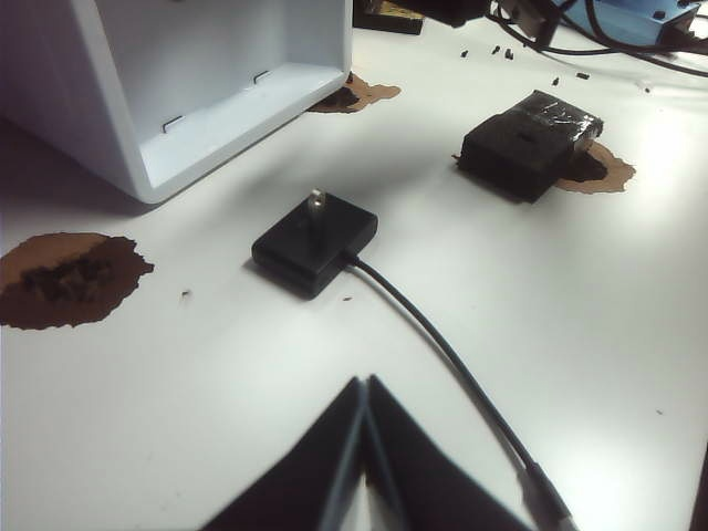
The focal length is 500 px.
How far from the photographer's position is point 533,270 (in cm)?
31.9

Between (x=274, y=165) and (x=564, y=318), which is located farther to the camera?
(x=274, y=165)

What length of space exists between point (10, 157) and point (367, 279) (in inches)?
11.36

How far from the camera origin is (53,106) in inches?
12.80

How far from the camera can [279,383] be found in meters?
0.259

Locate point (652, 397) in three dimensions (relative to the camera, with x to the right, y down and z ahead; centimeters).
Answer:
(15.0, 6.8, 26.2)

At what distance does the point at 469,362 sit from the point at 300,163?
0.211 m

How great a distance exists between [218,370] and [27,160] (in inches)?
9.66

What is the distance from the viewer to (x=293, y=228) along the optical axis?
30.7 centimetres

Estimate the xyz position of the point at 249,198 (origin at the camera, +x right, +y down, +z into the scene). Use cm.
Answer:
(-8.2, -4.9, 35.9)

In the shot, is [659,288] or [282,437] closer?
[282,437]

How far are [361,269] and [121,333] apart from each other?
139 millimetres

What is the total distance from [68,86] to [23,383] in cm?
17.1

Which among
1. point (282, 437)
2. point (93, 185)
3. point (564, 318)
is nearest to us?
point (282, 437)

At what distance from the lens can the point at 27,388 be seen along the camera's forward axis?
255mm

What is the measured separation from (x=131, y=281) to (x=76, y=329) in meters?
0.040

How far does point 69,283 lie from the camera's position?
0.300 metres

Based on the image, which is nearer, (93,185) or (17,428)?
(17,428)

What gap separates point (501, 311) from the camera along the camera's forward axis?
0.295m

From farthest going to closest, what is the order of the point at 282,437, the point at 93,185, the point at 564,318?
the point at 93,185 → the point at 564,318 → the point at 282,437

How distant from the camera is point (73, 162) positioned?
0.376 meters

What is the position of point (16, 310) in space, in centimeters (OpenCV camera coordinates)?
(-19.7, 2.4, 28.6)

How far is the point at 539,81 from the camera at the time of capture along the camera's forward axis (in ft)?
1.623
